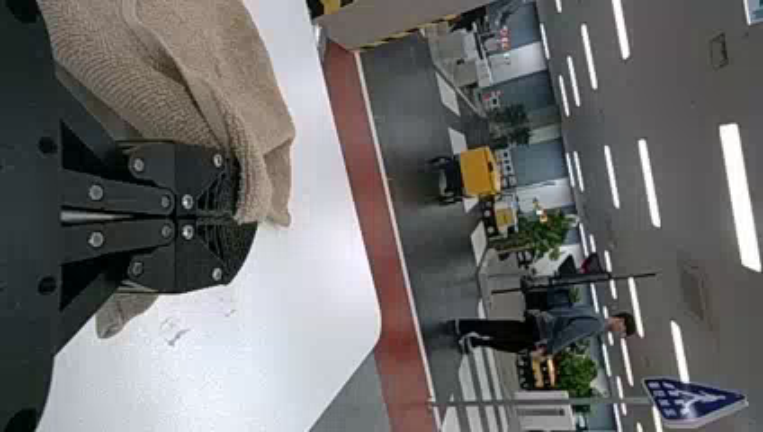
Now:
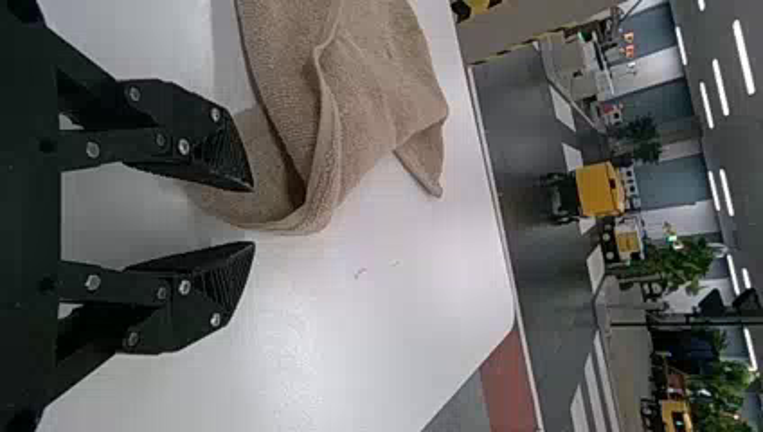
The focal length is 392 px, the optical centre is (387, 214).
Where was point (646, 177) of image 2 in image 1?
[519, 158]
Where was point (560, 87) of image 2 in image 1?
[445, 73]
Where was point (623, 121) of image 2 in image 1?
[500, 107]
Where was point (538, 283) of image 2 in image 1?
[430, 260]
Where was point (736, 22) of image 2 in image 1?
[584, 26]
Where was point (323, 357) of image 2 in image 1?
out of view
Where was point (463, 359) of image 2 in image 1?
[321, 389]
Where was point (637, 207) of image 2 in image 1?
[513, 185]
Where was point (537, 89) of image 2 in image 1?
[423, 75]
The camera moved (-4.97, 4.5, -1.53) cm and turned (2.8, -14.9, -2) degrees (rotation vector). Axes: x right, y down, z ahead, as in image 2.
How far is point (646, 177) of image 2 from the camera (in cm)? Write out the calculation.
Match in image 1: (519, 158)
Lens distortion: small
With the camera's turn undone = (519, 158) rotated by (-2.8, 14.9, 2) degrees = (647, 178)
Disparity in x = 647 - 646 = 1 px, too small to triangulate
Depth: about 1294.5 cm
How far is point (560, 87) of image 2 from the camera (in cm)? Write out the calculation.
Match in image 1: (445, 73)
Lens distortion: small
With the camera's turn undone = (445, 73) rotated by (-2.8, 14.9, 2) degrees = (559, 88)
Disparity in x = 559 - 560 = -1 px, too small to triangulate
Depth: about 689.1 cm
